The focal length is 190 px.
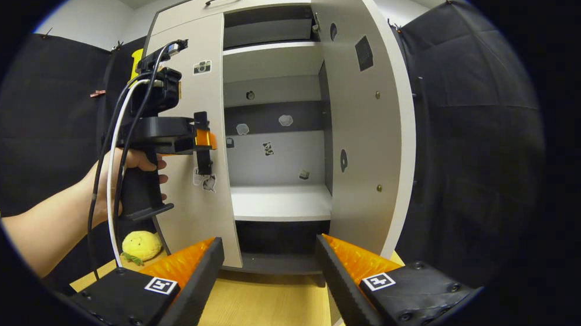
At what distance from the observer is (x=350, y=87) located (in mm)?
227

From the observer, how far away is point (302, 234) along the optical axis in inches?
26.32

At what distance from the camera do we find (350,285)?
0.244ft

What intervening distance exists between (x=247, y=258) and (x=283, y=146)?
0.452m

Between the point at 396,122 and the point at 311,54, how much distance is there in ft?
1.306

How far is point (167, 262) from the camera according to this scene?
0.286ft

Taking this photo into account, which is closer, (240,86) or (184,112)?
(184,112)

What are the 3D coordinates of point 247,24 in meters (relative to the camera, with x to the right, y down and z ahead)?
(-0.114, -0.476, 0.409)

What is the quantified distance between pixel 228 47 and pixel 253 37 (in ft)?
0.407

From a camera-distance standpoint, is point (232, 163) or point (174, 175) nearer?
point (174, 175)

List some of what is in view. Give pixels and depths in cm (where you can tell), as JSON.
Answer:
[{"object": "wooden floor", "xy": [265, 315]}, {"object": "yellow plush toy", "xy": [142, 246], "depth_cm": 49.7}]

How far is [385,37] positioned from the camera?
4.24 inches

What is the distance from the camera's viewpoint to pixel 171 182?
1.194 ft

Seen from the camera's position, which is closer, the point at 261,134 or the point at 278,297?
the point at 278,297

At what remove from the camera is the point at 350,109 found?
24.5 cm

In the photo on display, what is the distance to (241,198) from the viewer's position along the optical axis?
0.550 m

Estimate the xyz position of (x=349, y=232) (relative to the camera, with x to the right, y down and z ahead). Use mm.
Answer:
(94, 121, 263)

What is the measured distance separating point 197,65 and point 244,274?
2.425ft
